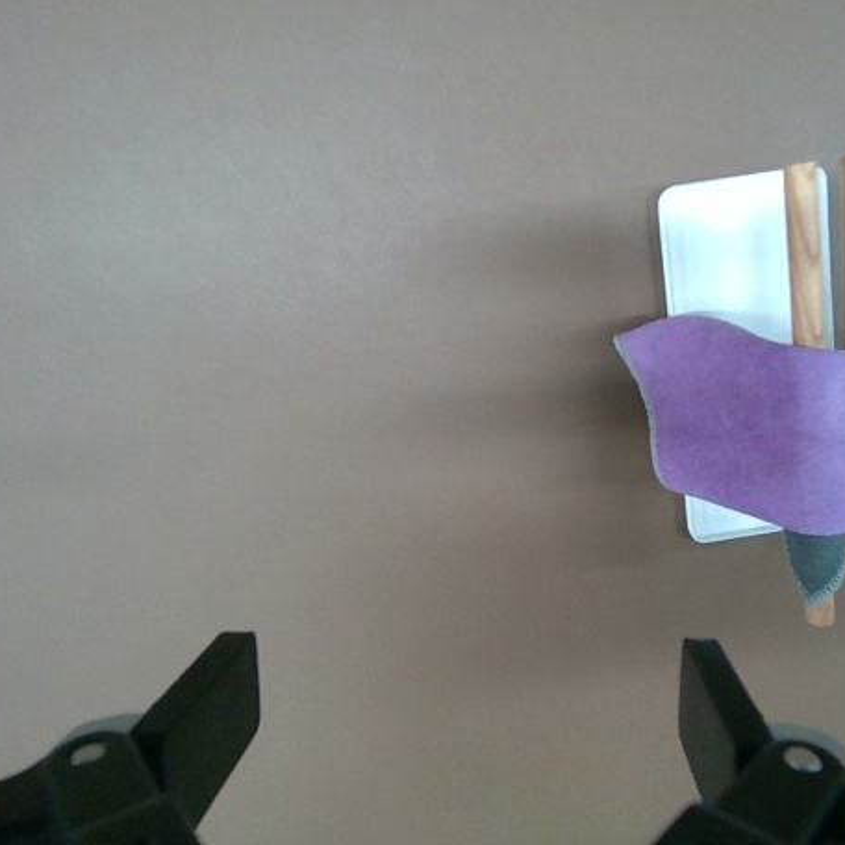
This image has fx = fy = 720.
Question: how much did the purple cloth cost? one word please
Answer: unknown

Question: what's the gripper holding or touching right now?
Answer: nothing, it's empty

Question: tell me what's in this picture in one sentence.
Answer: a purple cloth is draped over a white rectangular object and a wooden stick on a plain brownish-grey surface, with two black gripper fingers at the bottom.

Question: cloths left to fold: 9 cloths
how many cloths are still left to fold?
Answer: 9 cloths

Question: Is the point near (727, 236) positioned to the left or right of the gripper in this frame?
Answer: right

